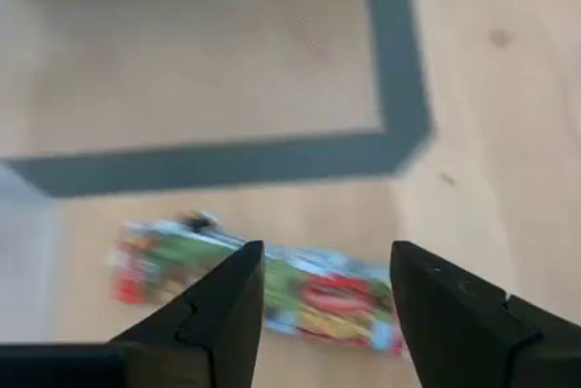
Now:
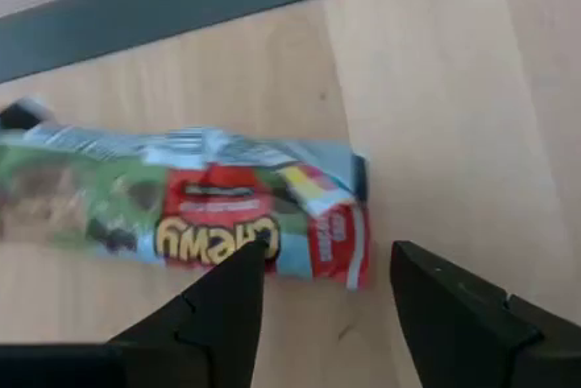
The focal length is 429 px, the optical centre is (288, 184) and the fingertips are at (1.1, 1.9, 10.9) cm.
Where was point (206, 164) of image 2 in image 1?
[328, 272]
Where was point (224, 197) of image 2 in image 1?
[340, 295]
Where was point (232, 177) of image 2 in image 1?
[347, 283]
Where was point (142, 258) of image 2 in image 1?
[282, 329]
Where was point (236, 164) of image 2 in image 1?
[350, 275]
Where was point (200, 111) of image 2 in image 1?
[314, 236]
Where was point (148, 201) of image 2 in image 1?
[292, 292]
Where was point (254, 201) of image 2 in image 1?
[359, 300]
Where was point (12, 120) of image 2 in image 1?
[191, 224]
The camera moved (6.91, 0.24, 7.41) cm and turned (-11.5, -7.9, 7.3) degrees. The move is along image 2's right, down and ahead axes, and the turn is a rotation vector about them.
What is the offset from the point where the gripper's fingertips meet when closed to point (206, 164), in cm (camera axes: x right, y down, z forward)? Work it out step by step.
Match in image 1: (328, 272)
Lens distortion: small
With the camera's turn undone = (328, 272) rotated by (11.5, 7.9, -7.3) degrees = (393, 176)
Disparity in x = 393 − 206 = 187 px
Pixels from centre = 393 − 288 = 105 px
Depth = (focal length × move right − pixels from centre × move ahead) ÷ disparity = (429 × 6.91 − 105 × 7.41) ÷ 187 = (2964.39 − 778.05) ÷ 187 = 2186.34 ÷ 187 = 11.7 cm
Right of the camera = (x − centre x) × depth ÷ focal length = (206 − 288) × 11.7 ÷ 429 = -2.2 cm
Down from the camera = (y − centre y) × depth ÷ focal length = (164 − 184) × 11.7 ÷ 429 = -0.5 cm
From the fingertips = (right, down, depth) − fingertips = (-2.2, -0.5, 11.7) − (1.1, 1.9, 10.9) = (-3.3, -2.4, 0.8) cm
If I closed now, would that point be between the fingertips? no
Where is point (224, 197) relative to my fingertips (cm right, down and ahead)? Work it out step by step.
Match in image 1: (340, 295)
Lens distortion: small
With the camera's turn undone = (340, 295) rotated by (11.5, 7.9, -7.3) degrees = (407, 197)
Disparity in x = 407 − 224 = 183 px
Pixels from centre = 407 − 288 = 119 px
Depth = (focal length × move right − pixels from centre × move ahead) ÷ disparity = (429 × 6.91 − 119 × 7.41) ÷ 183 = (2964.39 − 881.79) ÷ 183 = 2082.6 ÷ 183 = 11.4 cm
Right of the camera = (x − centre x) × depth ÷ focal length = (224 − 288) × 11.4 ÷ 429 = -1.7 cm
Down from the camera = (y − centre y) × depth ÷ focal length = (197 − 184) × 11.4 ÷ 429 = 0.3 cm
From the fingertips = (right, down, depth) − fingertips = (-1.7, 0.3, 11.4) − (1.1, 1.9, 10.9) = (-2.8, -1.6, 0.5) cm
If I closed now, would that point be between the fingertips? maybe
